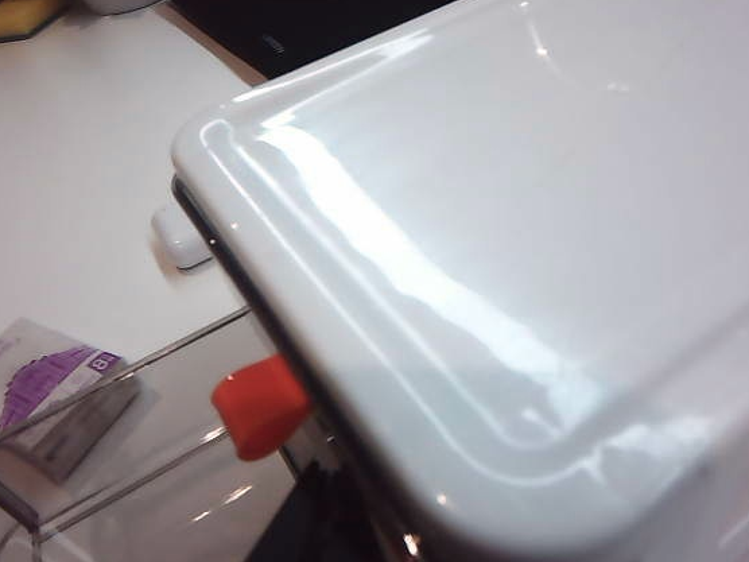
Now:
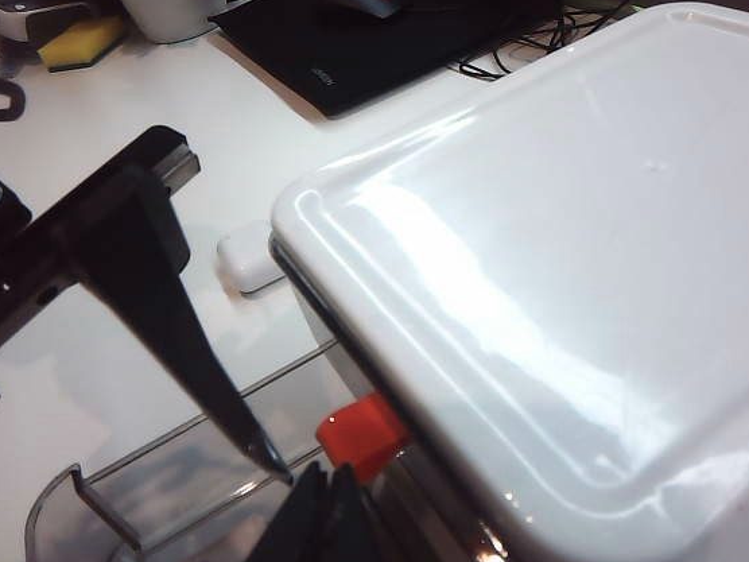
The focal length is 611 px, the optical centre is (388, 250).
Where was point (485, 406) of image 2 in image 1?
[392, 354]
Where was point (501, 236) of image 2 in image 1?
[428, 168]
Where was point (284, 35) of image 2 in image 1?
[234, 3]
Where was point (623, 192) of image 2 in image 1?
[568, 118]
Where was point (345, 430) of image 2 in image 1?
[244, 391]
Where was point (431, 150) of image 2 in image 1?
[356, 80]
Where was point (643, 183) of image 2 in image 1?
[591, 109]
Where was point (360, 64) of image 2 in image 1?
[312, 31]
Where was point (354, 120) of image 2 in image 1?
hidden
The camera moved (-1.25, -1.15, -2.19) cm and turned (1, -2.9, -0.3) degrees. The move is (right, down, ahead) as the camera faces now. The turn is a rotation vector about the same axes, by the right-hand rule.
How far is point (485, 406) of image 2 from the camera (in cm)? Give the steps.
In image 1: (392, 354)
Lens distortion: small
Without the rotation = (392, 354) rotated by (-1, 2.9, 0.3) degrees = (422, 365)
Shift in x = 422 − 485 = -63 px
Pixels from centre = 422 − 388 = 34 px
Depth = (focal length × move right − pixels from centre × move ahead) / shift = (611 × (-1.25) − 34 × (-2.19)) / (-63) = (-763.75 − (-74.46)) / (-63) = -689.29 / (-63) = 10.9 cm
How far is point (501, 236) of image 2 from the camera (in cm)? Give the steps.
In image 1: (428, 168)
Lens distortion: small
Without the rotation = (428, 168) rotated by (-1, 2.9, 0.3) degrees = (459, 179)
Shift in y = 179 − 236 = -57 px
Pixels from centre = 179 − 250 = -71 px
Depth = (focal length × move down − pixels from centre × move ahead) / shift = (611 × (-1.15) − (-71) × (-2.19)) / (-57) = (-702.65 − 155.49) / (-57) = -858.14 / (-57) = 15.1 cm
